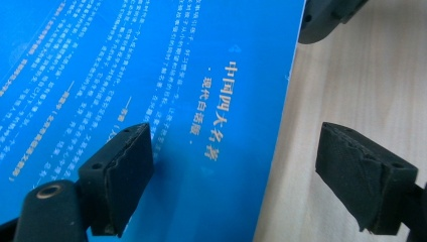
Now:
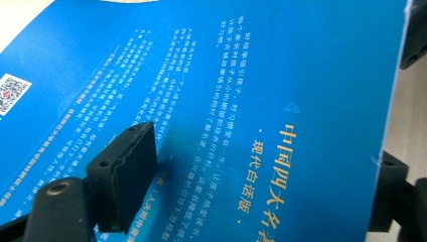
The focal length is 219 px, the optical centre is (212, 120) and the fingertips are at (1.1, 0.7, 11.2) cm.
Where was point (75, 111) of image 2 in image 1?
[28, 61]
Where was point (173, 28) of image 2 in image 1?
out of view
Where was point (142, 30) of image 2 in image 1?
out of view
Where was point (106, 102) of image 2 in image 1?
[61, 51]
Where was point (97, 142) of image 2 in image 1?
[56, 89]
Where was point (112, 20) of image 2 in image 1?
out of view
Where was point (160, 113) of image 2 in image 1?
[118, 60]
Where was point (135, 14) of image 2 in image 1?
out of view
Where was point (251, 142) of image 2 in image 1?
[201, 79]
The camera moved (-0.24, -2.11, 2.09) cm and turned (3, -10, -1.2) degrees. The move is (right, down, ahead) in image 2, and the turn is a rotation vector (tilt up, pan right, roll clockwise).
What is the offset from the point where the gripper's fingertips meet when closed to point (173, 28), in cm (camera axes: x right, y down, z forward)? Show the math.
Same point in image 1: out of view, so can't triangulate
Estimated depth ≈ 13.7 cm
Right of the camera = (x − centre x) × depth / focal length = (173 − 212) × 13.7 / 219 = -2.4 cm
Down from the camera = (y − centre y) × depth / focal length = (28 − 120) × 13.7 / 219 = -5.8 cm
Offset = (right, down, depth) − fingertips = (-2.4, -5.8, 13.7) − (1.1, 0.7, 11.2) = (-3.5, -6.5, 2.5) cm
Would the fingertips close on that exact spot? no
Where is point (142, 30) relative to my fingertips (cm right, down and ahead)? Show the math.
Same point in image 1: out of view, so can't triangulate
Estimated depth ≈ 14.6 cm
Right of the camera = (x − centre x) × depth / focal length = (142 − 212) × 14.6 / 219 = -4.7 cm
Down from the camera = (y − centre y) × depth / focal length = (30 − 120) × 14.6 / 219 = -6.0 cm
Offset = (right, down, depth) − fingertips = (-4.7, -6.0, 14.6) − (1.1, 0.7, 11.2) = (-5.8, -6.7, 3.4) cm
Would the fingertips close on that exact spot? no
